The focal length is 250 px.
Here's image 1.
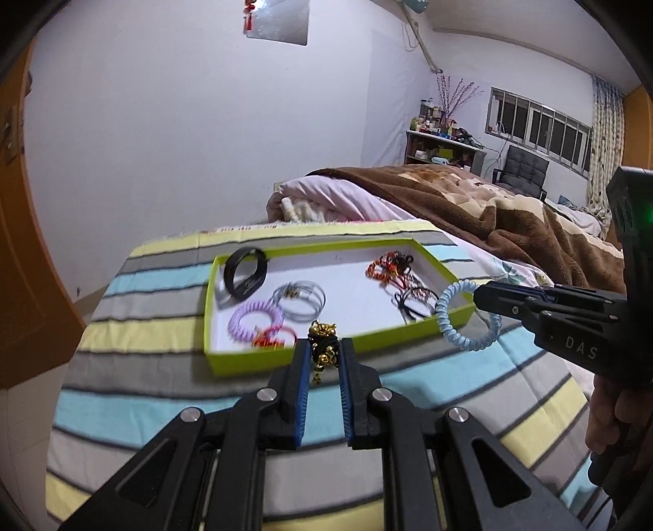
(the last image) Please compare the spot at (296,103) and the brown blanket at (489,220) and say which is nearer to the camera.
I'd say the brown blanket at (489,220).
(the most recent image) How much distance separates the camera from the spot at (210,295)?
9.4 inches.
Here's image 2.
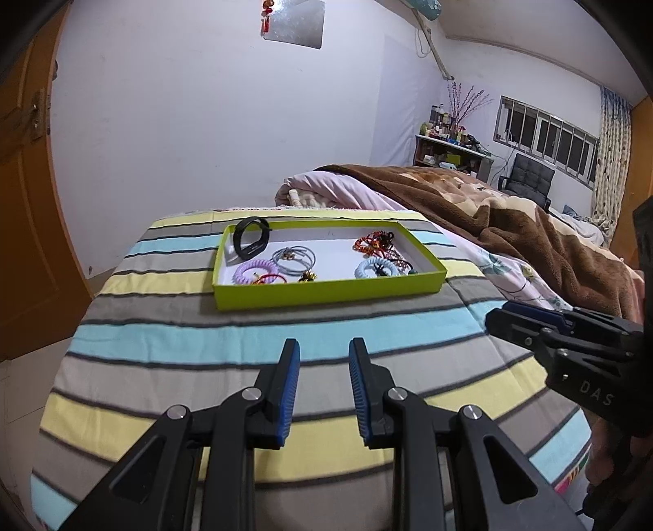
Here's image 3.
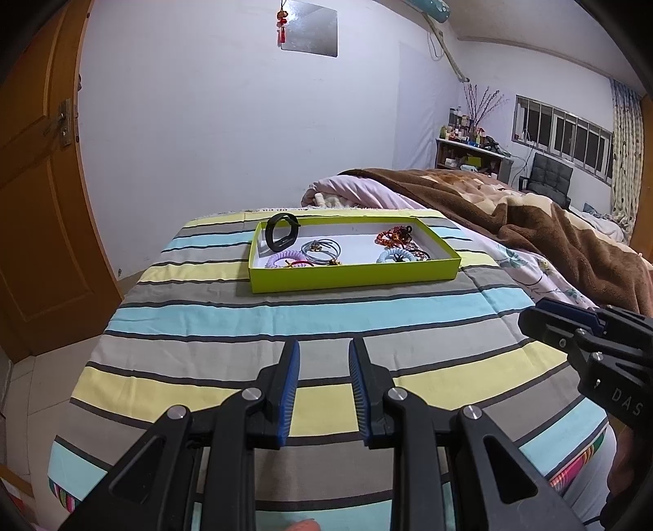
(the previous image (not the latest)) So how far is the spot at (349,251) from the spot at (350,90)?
Best guess: 63.0 inches.
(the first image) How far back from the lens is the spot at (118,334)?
Maybe 8.2 inches.
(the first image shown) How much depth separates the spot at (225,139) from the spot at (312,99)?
7.5 inches more distance.
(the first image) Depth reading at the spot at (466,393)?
7.4 inches.
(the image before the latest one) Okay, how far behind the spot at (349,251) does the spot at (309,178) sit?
That's about 14.4 inches.
